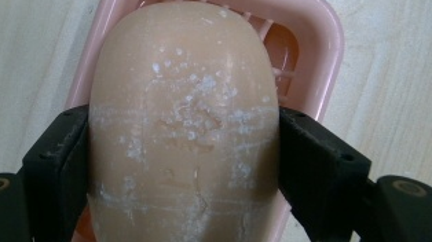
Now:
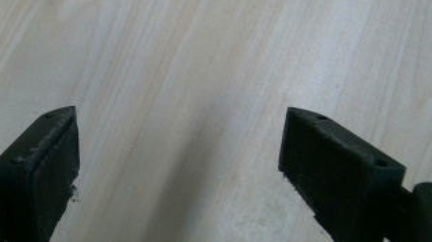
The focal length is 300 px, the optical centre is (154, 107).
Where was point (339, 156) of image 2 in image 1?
on the gripper
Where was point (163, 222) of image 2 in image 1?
out of view
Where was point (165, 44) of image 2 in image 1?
out of view
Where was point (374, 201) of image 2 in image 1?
on the gripper
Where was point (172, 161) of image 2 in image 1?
out of view
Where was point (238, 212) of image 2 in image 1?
out of view
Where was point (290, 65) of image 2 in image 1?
out of view
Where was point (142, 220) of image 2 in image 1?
out of view
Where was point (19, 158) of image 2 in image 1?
on the gripper
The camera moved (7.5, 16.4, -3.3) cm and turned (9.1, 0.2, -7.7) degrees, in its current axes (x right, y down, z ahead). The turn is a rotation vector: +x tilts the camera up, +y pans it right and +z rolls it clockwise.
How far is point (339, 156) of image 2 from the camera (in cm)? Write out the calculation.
In image 1: it moves with the camera, so can't triangulate
Estimated depth ≈ 7.4 cm
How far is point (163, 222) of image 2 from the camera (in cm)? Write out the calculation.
In image 1: out of view, so can't triangulate
Estimated depth ≈ 14.0 cm
